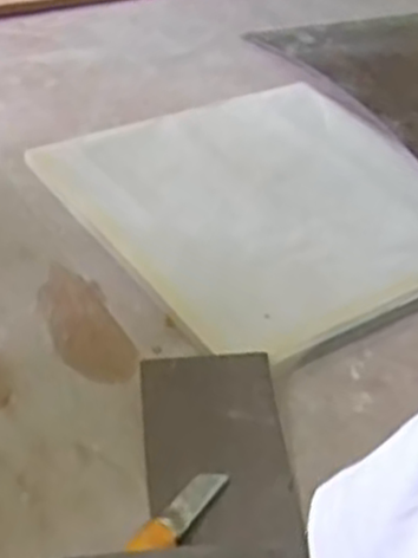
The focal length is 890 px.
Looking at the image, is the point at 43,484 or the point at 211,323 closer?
the point at 43,484

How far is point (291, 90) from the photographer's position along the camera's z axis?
0.995 meters

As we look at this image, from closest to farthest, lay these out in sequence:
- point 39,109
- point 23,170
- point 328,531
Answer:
1. point 328,531
2. point 23,170
3. point 39,109

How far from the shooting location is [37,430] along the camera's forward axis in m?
0.612

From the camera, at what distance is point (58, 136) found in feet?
3.029

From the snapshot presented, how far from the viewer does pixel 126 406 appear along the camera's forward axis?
24.55 inches

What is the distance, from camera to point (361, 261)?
75.1 centimetres

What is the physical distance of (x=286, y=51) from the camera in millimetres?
1085

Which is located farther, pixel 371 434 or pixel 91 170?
pixel 91 170

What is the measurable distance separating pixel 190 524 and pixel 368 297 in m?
0.254

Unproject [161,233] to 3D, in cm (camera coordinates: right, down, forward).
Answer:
(-4.0, -3.9, 75.9)

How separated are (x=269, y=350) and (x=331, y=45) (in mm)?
549

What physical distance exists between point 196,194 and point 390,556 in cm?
54.0

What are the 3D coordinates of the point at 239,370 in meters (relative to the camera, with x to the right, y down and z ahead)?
(0.022, 0.065, 0.639)

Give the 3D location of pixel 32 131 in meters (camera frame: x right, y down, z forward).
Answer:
(-0.181, -0.152, 0.924)

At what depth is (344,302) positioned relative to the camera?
0.714 metres

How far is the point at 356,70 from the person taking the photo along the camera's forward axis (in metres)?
1.013

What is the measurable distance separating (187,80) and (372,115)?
0.819ft

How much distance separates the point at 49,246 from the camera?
0.765 metres

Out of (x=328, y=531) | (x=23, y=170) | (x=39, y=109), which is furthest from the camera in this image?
(x=39, y=109)

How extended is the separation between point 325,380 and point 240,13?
731 millimetres

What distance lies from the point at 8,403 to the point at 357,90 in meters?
0.526
